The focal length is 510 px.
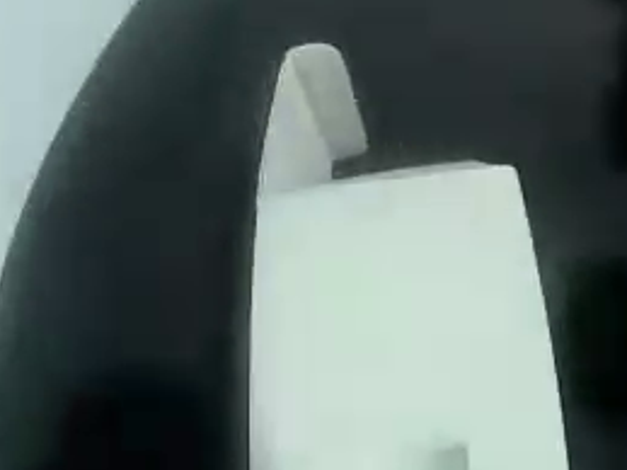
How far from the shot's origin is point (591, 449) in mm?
139

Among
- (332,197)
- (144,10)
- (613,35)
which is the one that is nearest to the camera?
(332,197)

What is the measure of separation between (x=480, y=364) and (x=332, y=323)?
3.3cm

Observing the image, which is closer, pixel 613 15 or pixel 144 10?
pixel 613 15

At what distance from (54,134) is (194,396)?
0.726 ft

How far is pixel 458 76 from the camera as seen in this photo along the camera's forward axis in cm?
23.4

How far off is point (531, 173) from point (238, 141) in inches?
5.23

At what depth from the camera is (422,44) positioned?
0.824 ft

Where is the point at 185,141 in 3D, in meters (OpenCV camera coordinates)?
(-0.065, -0.049, 0.256)

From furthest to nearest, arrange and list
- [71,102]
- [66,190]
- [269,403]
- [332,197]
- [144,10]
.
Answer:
[144,10]
[71,102]
[66,190]
[332,197]
[269,403]

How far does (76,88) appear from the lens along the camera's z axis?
328mm

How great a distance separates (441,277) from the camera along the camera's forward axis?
11.3 centimetres

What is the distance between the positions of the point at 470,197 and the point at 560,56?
0.519ft

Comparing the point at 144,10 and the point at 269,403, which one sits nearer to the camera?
the point at 269,403

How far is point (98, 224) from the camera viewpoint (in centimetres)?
24.6

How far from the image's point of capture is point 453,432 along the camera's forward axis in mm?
93

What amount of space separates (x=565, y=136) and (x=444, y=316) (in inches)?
5.45

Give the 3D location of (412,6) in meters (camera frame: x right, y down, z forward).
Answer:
(0.049, -0.133, 0.271)

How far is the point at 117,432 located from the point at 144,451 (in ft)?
0.053

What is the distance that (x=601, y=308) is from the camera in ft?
0.531

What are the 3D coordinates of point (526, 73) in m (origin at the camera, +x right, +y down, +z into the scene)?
(0.096, -0.082, 0.226)

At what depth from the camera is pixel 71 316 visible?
0.733 feet

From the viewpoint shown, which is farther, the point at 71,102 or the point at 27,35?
the point at 71,102
